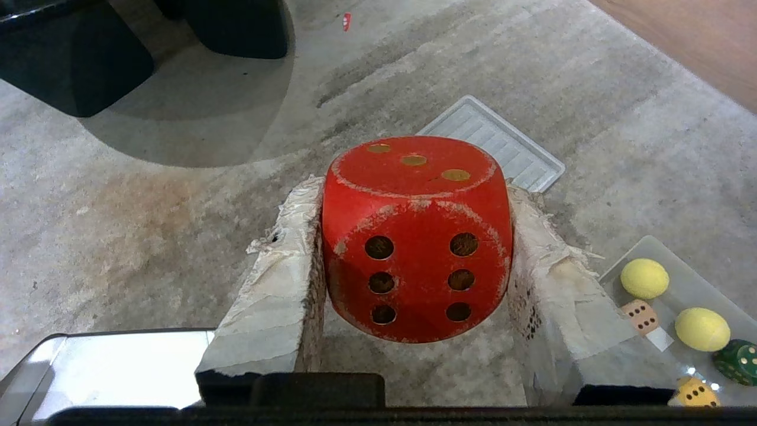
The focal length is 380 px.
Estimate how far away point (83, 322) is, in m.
0.72
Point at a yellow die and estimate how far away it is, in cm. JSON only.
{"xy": [695, 393], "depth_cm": 52.9}
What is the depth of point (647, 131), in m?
0.76
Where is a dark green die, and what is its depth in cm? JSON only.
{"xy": [736, 360], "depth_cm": 54.5}
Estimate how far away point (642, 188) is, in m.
0.71
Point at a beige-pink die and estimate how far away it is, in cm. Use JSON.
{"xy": [639, 315], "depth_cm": 57.3}
